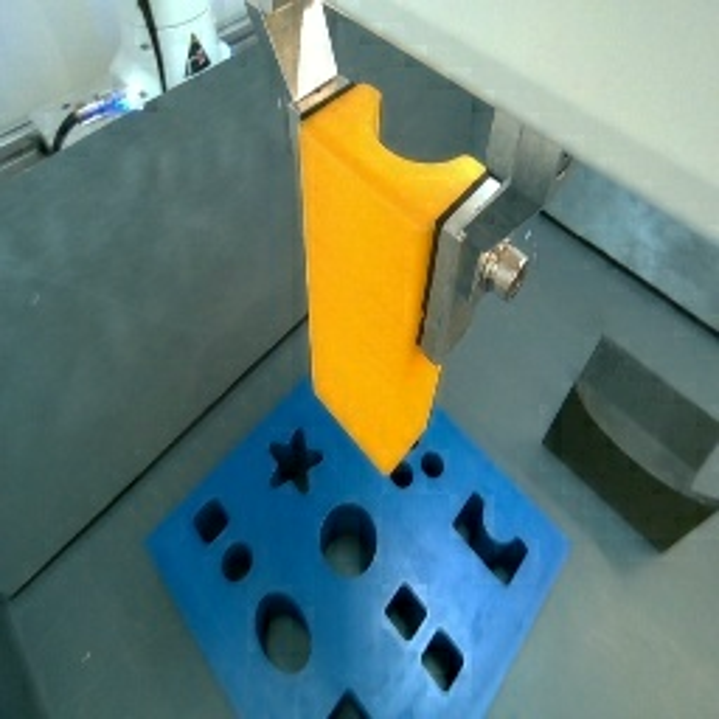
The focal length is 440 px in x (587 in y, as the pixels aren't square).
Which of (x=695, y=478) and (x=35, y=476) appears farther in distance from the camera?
(x=695, y=478)

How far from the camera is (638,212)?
0.498m

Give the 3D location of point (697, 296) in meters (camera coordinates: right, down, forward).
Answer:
(0.389, -0.056, 0.488)

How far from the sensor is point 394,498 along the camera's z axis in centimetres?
34.5

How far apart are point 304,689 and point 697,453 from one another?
1.252 ft

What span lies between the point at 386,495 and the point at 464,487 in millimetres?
63

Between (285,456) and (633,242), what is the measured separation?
447 millimetres

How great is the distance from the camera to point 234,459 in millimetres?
360

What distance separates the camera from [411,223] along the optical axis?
11.0cm

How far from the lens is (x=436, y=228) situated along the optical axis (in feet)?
0.361

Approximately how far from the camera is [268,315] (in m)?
0.456

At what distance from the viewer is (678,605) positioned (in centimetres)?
35.8

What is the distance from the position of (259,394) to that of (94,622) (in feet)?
0.655

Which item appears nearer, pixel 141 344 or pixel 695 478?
pixel 141 344

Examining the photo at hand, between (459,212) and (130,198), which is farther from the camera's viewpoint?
(130,198)

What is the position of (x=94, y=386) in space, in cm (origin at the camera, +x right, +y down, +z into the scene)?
(-19.9, 1.4, 33.8)

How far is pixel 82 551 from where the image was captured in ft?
1.218

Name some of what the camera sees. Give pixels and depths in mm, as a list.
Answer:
- blue board [192, 526]: 333 mm
